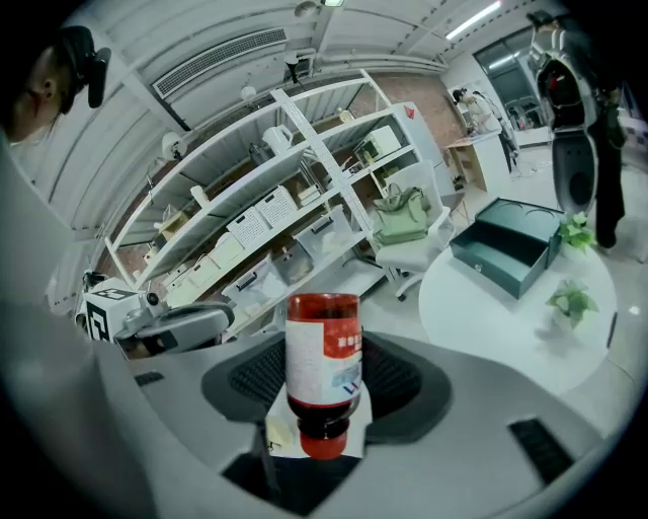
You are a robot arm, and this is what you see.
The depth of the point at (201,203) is 924 mm.
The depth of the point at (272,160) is 966 mm.
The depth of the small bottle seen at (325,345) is 71 mm.
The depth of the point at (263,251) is 1611 mm.
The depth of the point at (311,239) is 1078 mm.
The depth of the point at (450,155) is 2150 mm.
